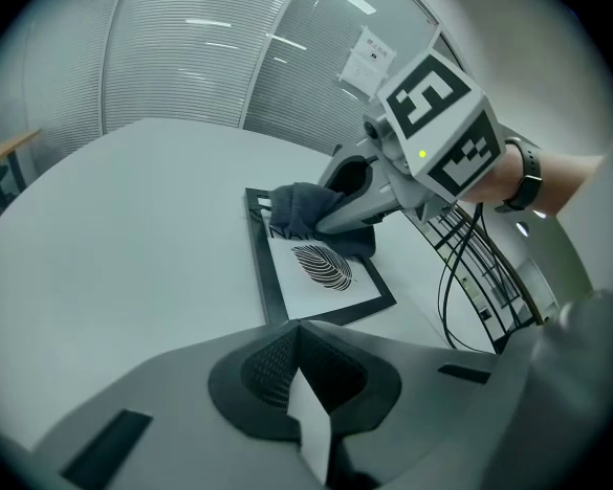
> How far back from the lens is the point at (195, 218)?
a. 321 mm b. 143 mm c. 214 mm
b
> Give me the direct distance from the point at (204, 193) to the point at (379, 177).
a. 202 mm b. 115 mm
a
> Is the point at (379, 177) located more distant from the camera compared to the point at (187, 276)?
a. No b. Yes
b
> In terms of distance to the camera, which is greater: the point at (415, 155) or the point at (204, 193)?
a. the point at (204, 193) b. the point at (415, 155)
a
